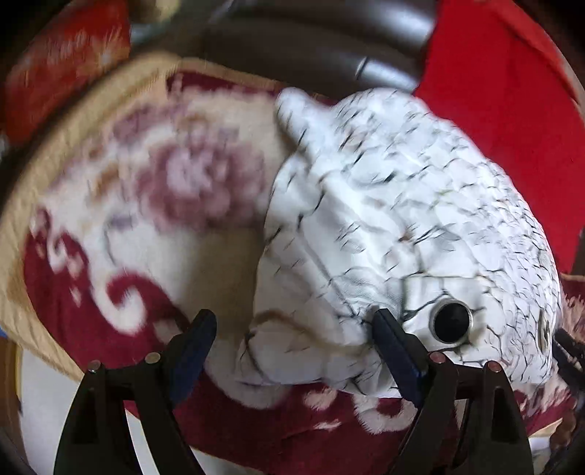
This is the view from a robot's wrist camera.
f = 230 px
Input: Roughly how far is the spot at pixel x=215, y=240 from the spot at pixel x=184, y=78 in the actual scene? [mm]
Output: 354
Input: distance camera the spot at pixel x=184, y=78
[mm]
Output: 277
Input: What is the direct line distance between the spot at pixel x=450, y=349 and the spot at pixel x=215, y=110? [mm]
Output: 331
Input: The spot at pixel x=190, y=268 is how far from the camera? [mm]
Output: 139
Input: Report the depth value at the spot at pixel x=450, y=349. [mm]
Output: 94
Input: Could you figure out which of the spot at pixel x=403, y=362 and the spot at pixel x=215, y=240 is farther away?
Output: spot at pixel x=215, y=240
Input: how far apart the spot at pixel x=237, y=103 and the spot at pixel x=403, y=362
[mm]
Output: 322
